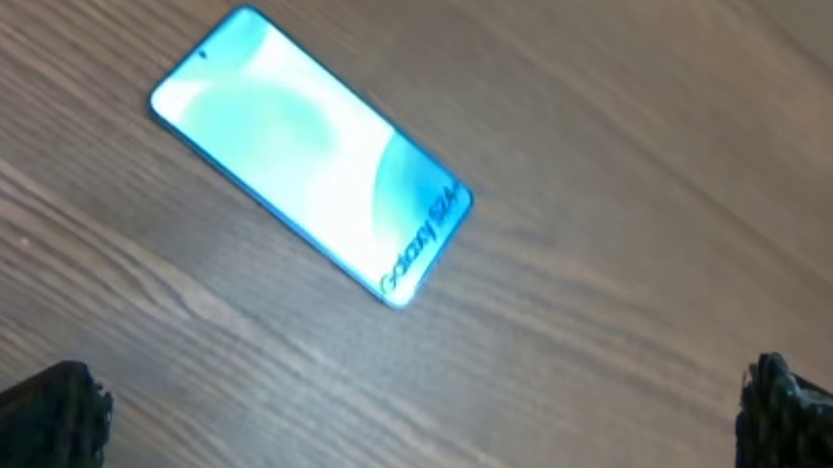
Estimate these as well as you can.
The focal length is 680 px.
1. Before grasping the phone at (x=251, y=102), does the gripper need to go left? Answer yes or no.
yes
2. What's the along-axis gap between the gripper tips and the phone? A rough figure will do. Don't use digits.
ten inches
